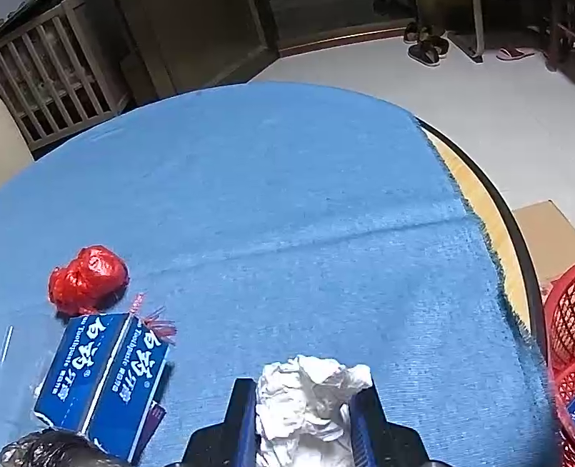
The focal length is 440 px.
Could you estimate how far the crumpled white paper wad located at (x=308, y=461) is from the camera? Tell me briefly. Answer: The camera is separated from the crumpled white paper wad located at (x=308, y=461) by 98 mm.
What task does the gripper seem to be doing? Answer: Picking up or placing a crumpled white wad
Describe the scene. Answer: A table covered with a blue cloth fills most of the view, with a crumpled red bundle, blue boxes with white lettering and a crumpled white wad near the front. Black gripper fingers are at the bottom edge. Behind the table there is a pale floor with shoes on it and some dark wooden furniture.
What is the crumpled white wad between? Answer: It is between the two black gripper fingers.
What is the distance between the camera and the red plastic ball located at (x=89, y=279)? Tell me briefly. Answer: The camera sees the red plastic ball located at (x=89, y=279) at a depth of 353 mm.
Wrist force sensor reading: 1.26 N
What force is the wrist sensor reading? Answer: The wrist force sensor reads 1.26 N.
